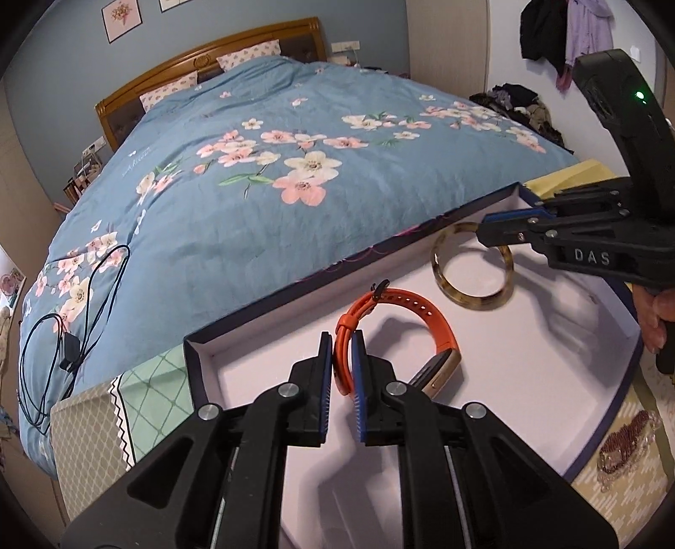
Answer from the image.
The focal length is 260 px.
the surface at (185, 376) depth value: 0.152 meters
the surface at (321, 69) z-depth: 1.228 meters
distance from the surface at (185, 376) to the surface at (231, 245): 0.198 meters
the surface at (188, 147) depth (from camera): 0.529 meters
depth to the surface at (419, 129): 0.546 meters
lens-to-surface at (541, 277) distance: 0.167 meters
